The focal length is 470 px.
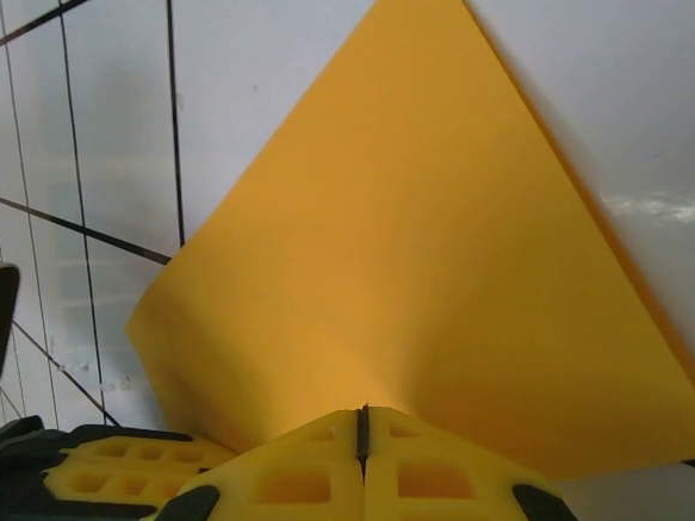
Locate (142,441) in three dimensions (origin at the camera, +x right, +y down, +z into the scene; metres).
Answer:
(-0.069, 0.061, 0.158)

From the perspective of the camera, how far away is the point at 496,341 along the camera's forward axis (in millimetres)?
87

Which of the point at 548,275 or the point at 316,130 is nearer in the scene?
the point at 548,275

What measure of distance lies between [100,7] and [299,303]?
5.85 inches

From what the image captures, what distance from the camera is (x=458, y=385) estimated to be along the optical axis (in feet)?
0.310

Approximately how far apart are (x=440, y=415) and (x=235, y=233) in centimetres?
7.9

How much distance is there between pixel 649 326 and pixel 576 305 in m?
0.011

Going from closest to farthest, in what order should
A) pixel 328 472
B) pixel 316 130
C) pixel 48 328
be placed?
1. pixel 328 472
2. pixel 316 130
3. pixel 48 328

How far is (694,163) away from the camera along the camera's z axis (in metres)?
0.063

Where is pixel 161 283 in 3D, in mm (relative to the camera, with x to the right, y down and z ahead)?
(-71, 9, 181)

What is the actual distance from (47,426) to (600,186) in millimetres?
419

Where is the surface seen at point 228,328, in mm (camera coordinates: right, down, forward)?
(-39, 22, 153)

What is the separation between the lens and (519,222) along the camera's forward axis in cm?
8.1

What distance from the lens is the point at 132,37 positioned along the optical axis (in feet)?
0.550

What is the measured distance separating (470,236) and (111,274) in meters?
0.185

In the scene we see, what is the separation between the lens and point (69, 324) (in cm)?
27.5

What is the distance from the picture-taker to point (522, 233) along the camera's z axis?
81 millimetres

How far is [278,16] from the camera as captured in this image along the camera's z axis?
115 millimetres

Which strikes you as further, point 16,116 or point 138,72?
point 16,116

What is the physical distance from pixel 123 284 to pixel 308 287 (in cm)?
12.5

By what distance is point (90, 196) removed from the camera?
22.1cm

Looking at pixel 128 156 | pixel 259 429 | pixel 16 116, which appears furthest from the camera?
pixel 16 116

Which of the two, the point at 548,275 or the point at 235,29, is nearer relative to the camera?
the point at 548,275
